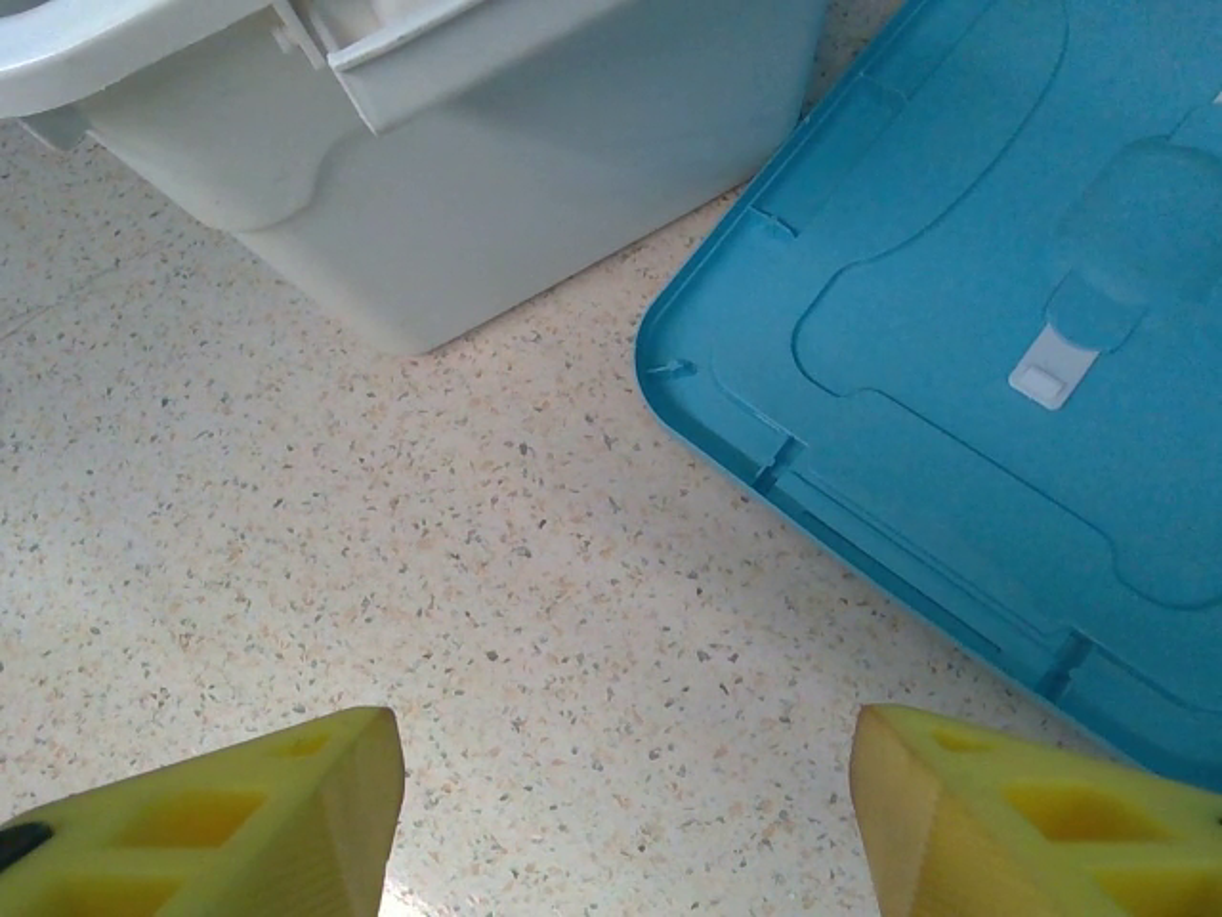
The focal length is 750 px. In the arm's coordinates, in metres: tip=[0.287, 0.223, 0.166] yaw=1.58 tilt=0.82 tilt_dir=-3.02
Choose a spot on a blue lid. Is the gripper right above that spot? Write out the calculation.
Blue lid: pixel (944, 335)
Spot straight below the gripper: (684, 742)
Error right in the picture ~ 0.096 m
Error up in the picture ~ 0.132 m
Picture right, in the arm's axes = (cos(yaw), sin(yaw)) = (cos(1.58), sin(1.58)) = (-0.009, 1.000)
Picture up, in the arm's axes = (-sin(yaw), cos(yaw)) = (-1.000, -0.009)
Move = error right * picture right + error up * picture up = 0.096 * (-0.009, 1.000) + 0.132 * (-1.000, -0.009) = (-0.133, 0.095) m
Target = tip + move = (0.287, 0.223) + (-0.133, 0.095) = (0.154, 0.318) m
Distance to move = sqrt((-0.133)**2 + 0.095**2) = 0.163 m
Lined up (within 0.02 m)? 0.163 >= 0.02, so no
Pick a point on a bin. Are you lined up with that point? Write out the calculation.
Bin: pixel (426, 161)
Spot straight below the gripper: (684, 742)
Error right in the picture ~ -0.057 m
Error up in the picture ~ 0.145 m
Picture right, in the arm's axes = (cos(yaw), sin(yaw)) = (cos(1.58), sin(1.58)) = (-0.009, 1.000)
Picture up, in the arm's axes = (-sin(yaw), cos(yaw)) = (-1.000, -0.009)
Move = error right * picture right + error up * picture up = -0.057 * (-0.009, 1.000) + 0.145 * (-1.000, -0.009) = (-0.144, -0.058) m
Target = tip + move = (0.287, 0.223) + (-0.144, -0.058) = (0.143, 0.165) m
Distance to move = sqrt((-0.144)**2 + (-0.058)**2) = 0.155 m
Lined up (within 0.02 m)? 0.155 >= 0.02, so no
